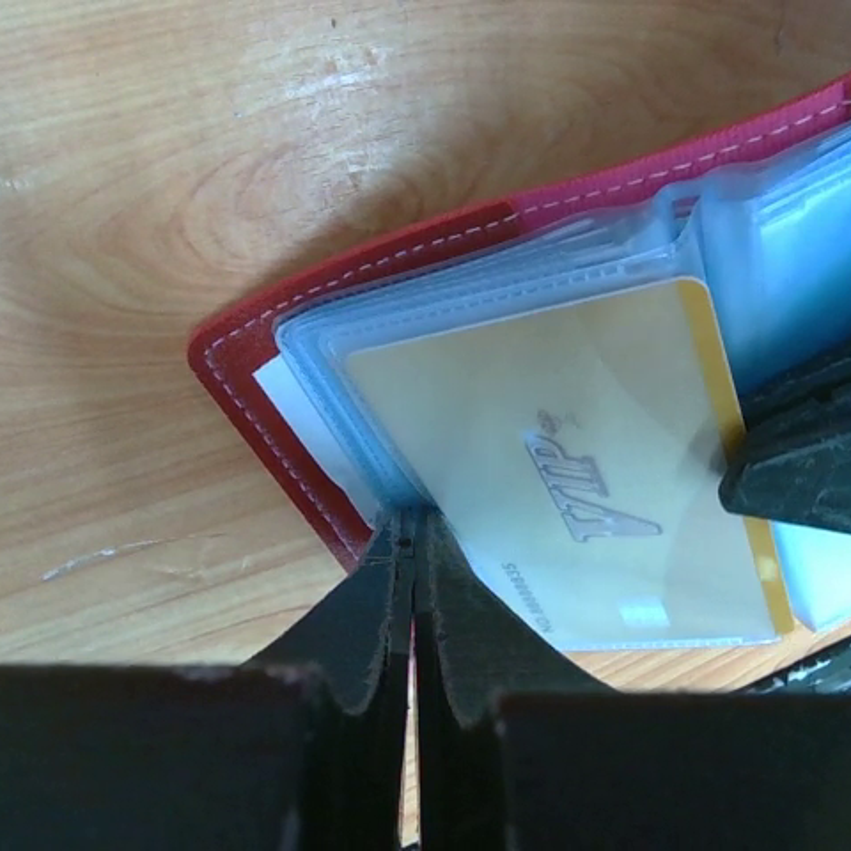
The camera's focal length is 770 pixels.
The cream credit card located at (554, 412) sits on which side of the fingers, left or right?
right
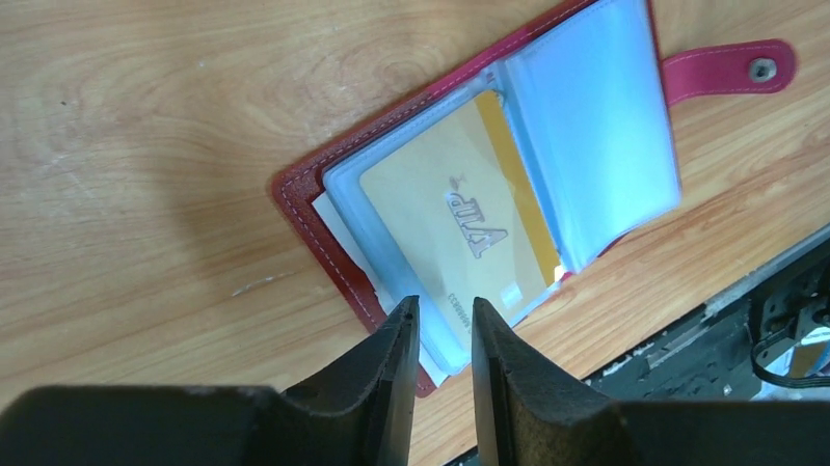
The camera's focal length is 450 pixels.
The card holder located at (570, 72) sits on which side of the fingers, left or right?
right
